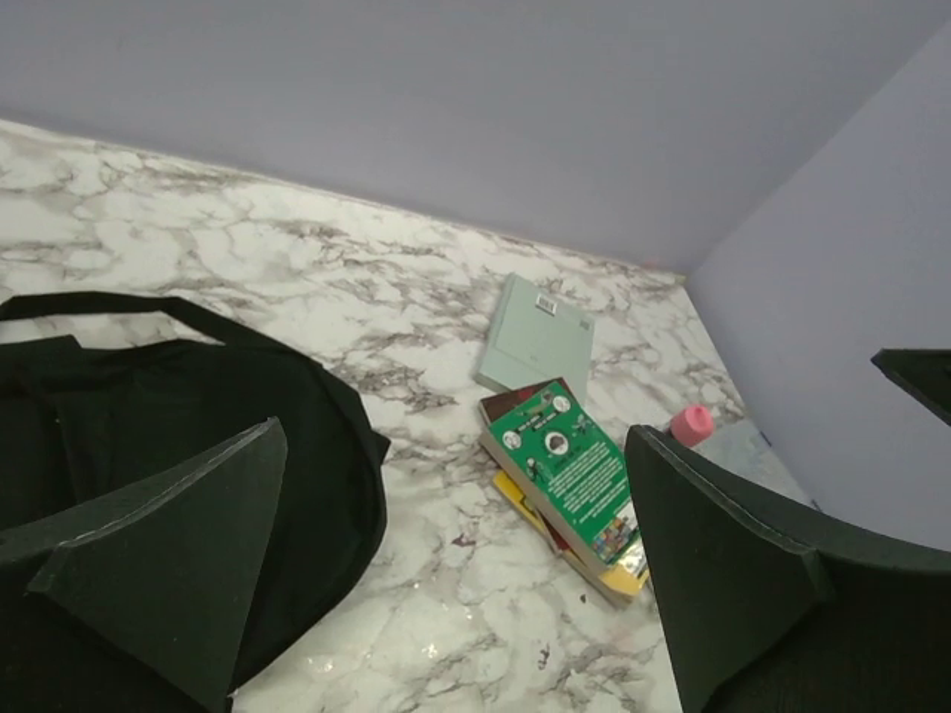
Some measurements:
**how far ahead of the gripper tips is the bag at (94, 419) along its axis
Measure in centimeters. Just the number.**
18.5

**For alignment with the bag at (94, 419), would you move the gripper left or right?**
left

